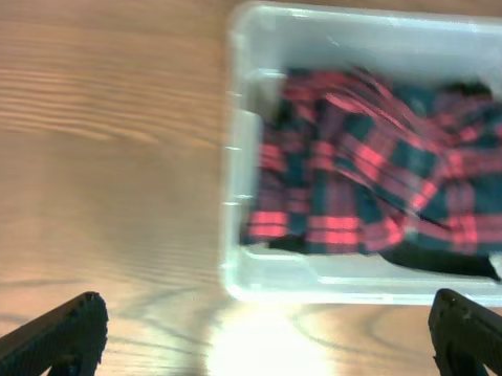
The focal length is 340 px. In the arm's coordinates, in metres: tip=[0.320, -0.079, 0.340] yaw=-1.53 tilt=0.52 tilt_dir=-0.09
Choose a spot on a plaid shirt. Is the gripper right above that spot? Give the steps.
Plaid shirt: at (401, 162)
Going straight down, the gripper lands at: (241, 237)
Gap right in the image ~ 0.166 m
Gap up in the image ~ 0.077 m
Image right, in the arm's axes = (cos(yaw), sin(yaw)) = (cos(-1.53), sin(-1.53)) = (0.041, -0.999)
Image up, in the arm's axes = (-sin(yaw), cos(yaw)) = (0.999, 0.041)
Move = gap right * image right + gap up * image up = 0.166 * (0.041, -0.999) + 0.077 * (0.999, 0.041) = (0.084, -0.163) m
Goal = tip + move = (0.320, -0.079) + (0.084, -0.163) = (0.404, -0.242) m
Length of the move = sqrt(0.084**2 + (-0.163)**2) = 0.183 m
Lined up (within 0.02 m)? 0.183 >= 0.02, so no
